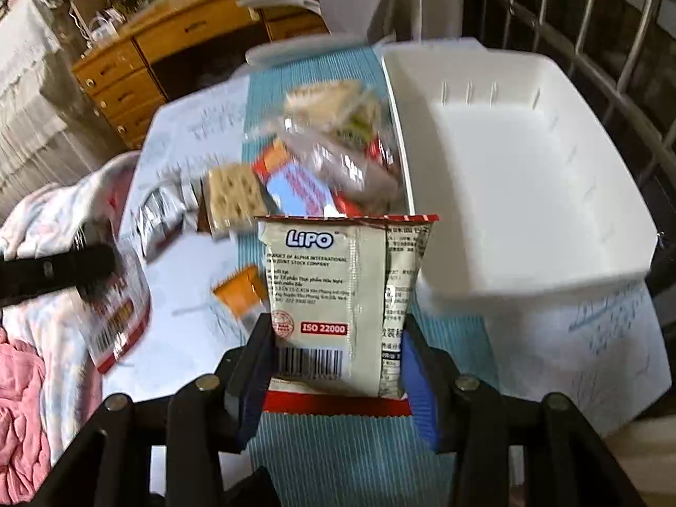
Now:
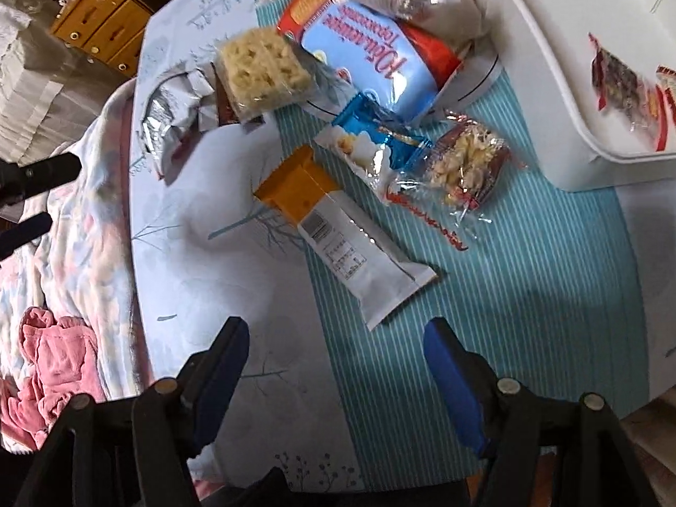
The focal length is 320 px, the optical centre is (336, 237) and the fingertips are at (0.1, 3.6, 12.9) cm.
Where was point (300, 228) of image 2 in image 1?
[239, 322]
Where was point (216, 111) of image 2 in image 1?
[197, 221]
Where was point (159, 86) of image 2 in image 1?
[159, 186]
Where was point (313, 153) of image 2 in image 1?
[258, 270]
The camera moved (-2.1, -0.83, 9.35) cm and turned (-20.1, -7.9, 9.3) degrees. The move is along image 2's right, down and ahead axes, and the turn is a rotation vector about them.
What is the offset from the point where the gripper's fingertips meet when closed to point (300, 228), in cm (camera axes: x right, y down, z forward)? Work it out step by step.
Match in image 1: (239, 322)
Lens distortion: too large to triangulate
Depth: about 21.4 cm
Right of the camera = (x - centre x) * depth / focal length = (300 - 336) * 21.4 / 320 = -2.4 cm
Down from the camera = (y - centre y) * depth / focal length = (228 - 237) * 21.4 / 320 = -0.6 cm
From the fingertips = (right, down, depth) - fingertips = (-2.4, -0.6, 21.4) - (0.1, 3.6, 12.9) = (-2.5, -4.2, 8.5) cm
Would closing now pinch that exact spot? no
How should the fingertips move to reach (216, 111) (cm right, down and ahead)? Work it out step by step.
Match in image 1: (197, 221)
Lens distortion: too large to triangulate
Depth: about 24.1 cm
Right of the camera: about -10.1 cm
Down from the camera: about -10.6 cm
From the fingertips = (right, down, depth) - fingertips = (-10.1, -10.6, 24.1) - (0.1, 3.6, 12.9) = (-10.2, -14.2, 11.2) cm
Would closing now pinch that exact spot? no
